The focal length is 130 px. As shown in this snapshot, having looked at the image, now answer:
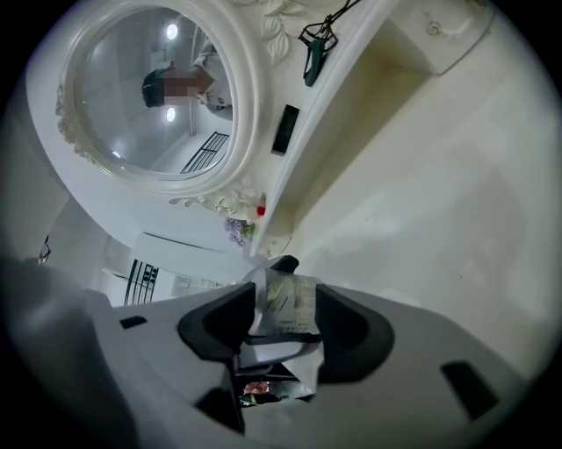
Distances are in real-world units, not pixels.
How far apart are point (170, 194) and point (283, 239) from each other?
390 mm

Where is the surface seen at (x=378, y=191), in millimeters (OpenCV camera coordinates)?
(101, -32, 120)

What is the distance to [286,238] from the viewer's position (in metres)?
0.350

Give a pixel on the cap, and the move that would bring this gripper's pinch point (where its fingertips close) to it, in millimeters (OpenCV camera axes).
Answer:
(283, 302), offset (7, 11, -12)

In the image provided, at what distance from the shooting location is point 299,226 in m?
0.313

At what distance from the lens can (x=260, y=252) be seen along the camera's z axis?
406mm

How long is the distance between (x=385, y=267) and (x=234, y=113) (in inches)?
11.28

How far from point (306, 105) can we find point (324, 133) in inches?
3.98

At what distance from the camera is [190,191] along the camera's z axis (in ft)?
1.115

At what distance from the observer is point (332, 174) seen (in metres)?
0.213

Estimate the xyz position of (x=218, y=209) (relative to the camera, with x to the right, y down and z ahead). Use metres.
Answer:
(-0.221, -0.042, 0.422)

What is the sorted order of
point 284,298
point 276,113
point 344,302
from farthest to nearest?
point 276,113 → point 284,298 → point 344,302

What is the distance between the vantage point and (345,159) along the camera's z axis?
182 mm

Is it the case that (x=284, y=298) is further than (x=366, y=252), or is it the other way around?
(x=366, y=252)

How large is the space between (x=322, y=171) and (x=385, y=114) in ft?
0.491

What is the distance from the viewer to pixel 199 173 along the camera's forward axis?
13.01 inches

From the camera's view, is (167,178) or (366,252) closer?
(366,252)

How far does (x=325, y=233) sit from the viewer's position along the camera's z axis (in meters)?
0.206
